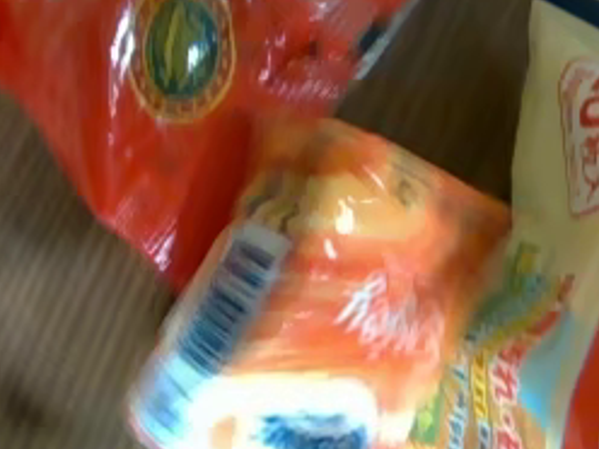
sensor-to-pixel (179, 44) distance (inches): 6
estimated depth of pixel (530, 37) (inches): 8
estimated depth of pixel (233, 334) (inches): 6
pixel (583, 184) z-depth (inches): 6
